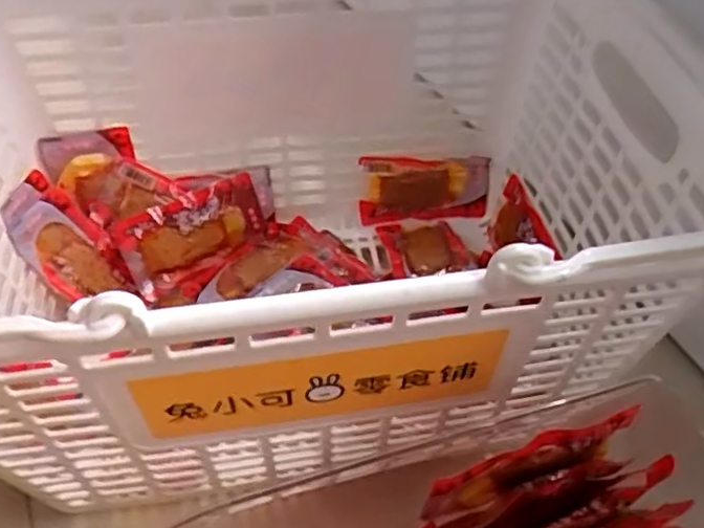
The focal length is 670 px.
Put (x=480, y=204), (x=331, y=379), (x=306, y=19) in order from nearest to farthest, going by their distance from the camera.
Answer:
(x=331, y=379) < (x=306, y=19) < (x=480, y=204)

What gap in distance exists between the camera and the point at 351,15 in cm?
47.3

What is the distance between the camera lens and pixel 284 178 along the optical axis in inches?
22.11

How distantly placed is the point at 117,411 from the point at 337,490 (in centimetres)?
16.9

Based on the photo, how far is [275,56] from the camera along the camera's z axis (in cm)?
48.3

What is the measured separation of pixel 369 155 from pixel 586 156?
0.579 feet

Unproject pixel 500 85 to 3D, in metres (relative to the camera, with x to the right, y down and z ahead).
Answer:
(0.114, -0.137, 0.513)

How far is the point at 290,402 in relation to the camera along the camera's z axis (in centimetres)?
33.2

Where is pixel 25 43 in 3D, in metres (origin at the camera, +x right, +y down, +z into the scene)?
(-0.224, -0.152, 0.470)

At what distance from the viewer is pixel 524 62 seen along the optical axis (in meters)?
0.493

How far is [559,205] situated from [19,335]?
1.219ft

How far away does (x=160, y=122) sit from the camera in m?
0.515

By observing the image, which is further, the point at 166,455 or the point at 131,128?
the point at 131,128

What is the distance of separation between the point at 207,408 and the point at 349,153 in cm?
28.1

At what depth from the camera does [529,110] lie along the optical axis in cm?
50.7

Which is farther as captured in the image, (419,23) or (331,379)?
(419,23)

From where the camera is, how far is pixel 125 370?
28.6 cm

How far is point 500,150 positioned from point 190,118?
243 mm

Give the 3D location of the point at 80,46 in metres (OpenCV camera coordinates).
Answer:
(-0.191, -0.153, 0.479)

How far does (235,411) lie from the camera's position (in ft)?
1.087

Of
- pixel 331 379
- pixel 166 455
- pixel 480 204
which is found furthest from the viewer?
pixel 480 204

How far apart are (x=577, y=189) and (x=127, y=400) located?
318 millimetres

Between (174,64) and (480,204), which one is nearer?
(174,64)
